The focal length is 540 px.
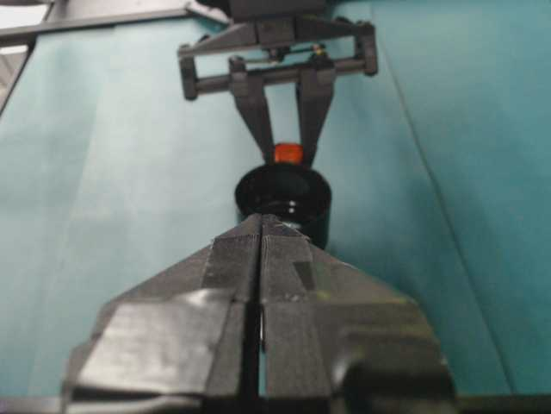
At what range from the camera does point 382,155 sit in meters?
0.535

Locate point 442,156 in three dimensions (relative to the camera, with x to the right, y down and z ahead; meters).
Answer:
(0.152, -0.074, 0.527)

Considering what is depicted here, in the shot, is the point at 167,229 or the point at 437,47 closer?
the point at 167,229

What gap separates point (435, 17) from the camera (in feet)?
2.402

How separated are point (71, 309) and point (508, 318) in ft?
1.106

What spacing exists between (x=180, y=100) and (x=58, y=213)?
205 mm

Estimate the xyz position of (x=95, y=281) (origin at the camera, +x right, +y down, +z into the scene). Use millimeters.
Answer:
(-160, 41, 448)

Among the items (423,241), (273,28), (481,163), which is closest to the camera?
(273,28)

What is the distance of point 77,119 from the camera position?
24.54 inches

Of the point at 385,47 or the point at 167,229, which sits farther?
the point at 385,47

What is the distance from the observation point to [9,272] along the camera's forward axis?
18.23 inches

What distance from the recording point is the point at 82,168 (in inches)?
21.91

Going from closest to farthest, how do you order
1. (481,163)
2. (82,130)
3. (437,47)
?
1. (481,163)
2. (82,130)
3. (437,47)

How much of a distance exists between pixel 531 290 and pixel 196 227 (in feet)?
0.927

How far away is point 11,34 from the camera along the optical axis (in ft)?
2.650

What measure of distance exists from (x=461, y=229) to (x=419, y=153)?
10.8 centimetres

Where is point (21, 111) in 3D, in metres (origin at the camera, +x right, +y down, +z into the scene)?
(-0.321, -0.146, 0.646)

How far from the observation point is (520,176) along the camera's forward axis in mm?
499

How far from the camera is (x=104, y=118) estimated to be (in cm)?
61.9

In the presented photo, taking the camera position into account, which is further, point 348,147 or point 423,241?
point 348,147

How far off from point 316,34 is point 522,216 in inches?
9.36

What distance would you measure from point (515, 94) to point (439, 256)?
0.264 metres

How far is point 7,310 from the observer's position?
17.07 inches
